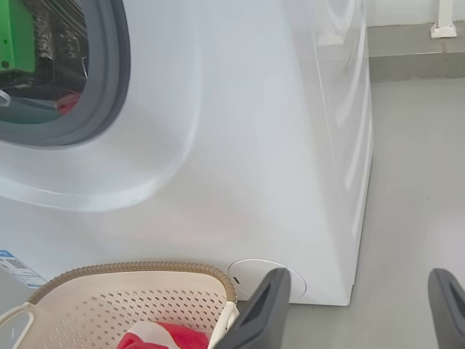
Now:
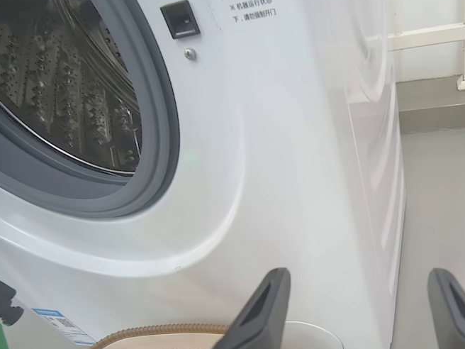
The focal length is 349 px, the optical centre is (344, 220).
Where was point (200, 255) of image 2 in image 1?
[156, 189]
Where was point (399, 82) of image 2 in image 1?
[371, 26]
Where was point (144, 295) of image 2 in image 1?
[99, 232]
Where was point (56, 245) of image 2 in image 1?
out of view
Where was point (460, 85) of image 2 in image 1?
[433, 33]
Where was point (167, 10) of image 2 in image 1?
out of view
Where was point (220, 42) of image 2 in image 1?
out of view
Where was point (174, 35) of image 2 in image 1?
out of view
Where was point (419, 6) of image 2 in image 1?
out of view
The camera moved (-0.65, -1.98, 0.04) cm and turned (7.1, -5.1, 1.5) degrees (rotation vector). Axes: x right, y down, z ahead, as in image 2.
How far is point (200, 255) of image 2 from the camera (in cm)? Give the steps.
Match in image 1: (156, 189)
Lens distortion: small
With the camera's turn undone = (156, 189) rotated by (-7.1, 5.1, -1.5) degrees = (195, 237)
Disparity in y = 237 - 255 = -18 px
Pixels from centre = 237 - 220 = 17 px
Depth = (focal length × move down - pixels from centre × move ahead) / disparity = (349 × (-1.98) - 17 × 0.04) / (-18) = (-691.02 - 0.68) / (-18) = -691.7 / (-18) = 38.4 cm
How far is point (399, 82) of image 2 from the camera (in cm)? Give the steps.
Match in image 1: (371, 26)
Lens distortion: small
With the camera's turn undone = (371, 26) rotated by (-7.1, 5.1, -1.5) degrees = (396, 77)
Disparity in y = 77 - 82 = -5 px, too small to triangulate
Depth ≈ 110.7 cm
